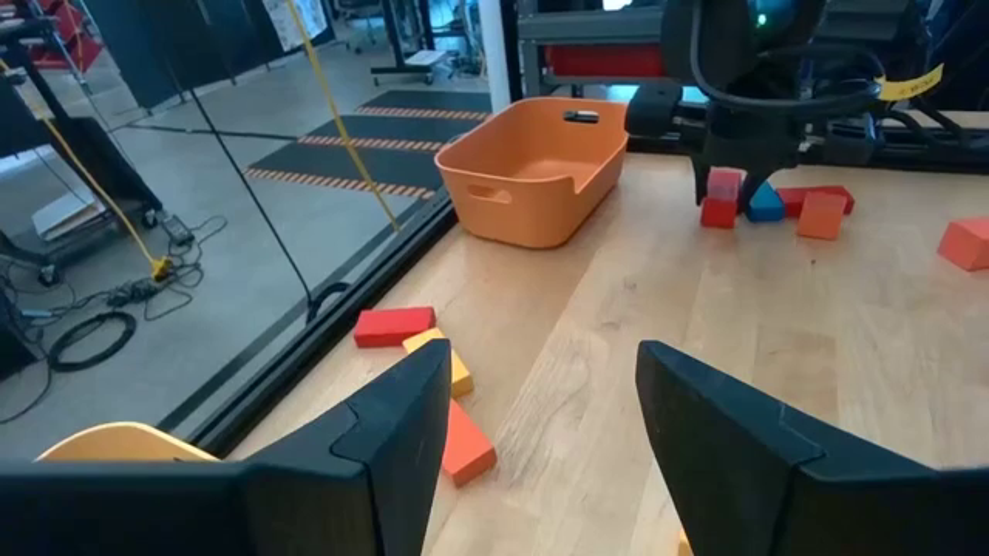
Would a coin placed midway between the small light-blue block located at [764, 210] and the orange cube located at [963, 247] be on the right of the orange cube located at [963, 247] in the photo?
no
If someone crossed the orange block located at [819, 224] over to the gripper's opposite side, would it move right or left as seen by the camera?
left
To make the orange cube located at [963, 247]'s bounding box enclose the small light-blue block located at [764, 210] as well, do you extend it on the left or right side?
left
